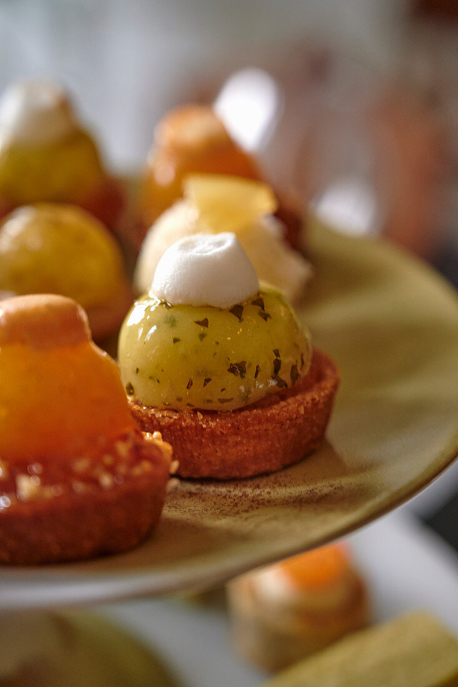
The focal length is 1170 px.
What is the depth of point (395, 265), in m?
0.339
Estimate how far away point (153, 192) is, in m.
0.359
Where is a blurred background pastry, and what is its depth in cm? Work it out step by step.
Location: (229, 217)
Edges: (160, 217), (312, 267)
Span in pixels = √((312 − 160)² + (267 − 217)²) = 160 px
Actual span ≈ 4.2 cm
Distance from the camera = focal length × actual span / span in pixels = 1170 × 4.2 / 160 = 30.7 cm
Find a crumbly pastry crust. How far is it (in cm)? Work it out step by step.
Location: (250, 429)
Edges: (173, 448), (330, 406)
Span in pixels = √((330 − 173)² + (448 − 406)²) = 163 px
Actual span ≈ 3.3 cm
Distance from the camera = focal length × actual span / span in pixels = 1170 × 3.3 / 163 = 23.7 cm
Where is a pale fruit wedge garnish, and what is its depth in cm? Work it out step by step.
Location: (228, 201)
Edges: (184, 196), (276, 207)
Span in pixels = √((276 − 184)² + (207 − 196)²) = 93 px
Actual span ≈ 2.4 cm
Distance from the camera = focal length × actual span / span in pixels = 1170 × 2.4 / 93 = 30.2 cm
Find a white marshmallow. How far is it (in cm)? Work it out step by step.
Location: (205, 271)
Edges: (155, 275), (253, 268)
Span in pixels = √((253 − 155)² + (275 − 268)²) = 98 px
Actual span ≈ 2.0 cm
Distance from the camera = focal length × actual span / span in pixels = 1170 × 2.0 / 98 = 23.9 cm
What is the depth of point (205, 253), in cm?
23.5
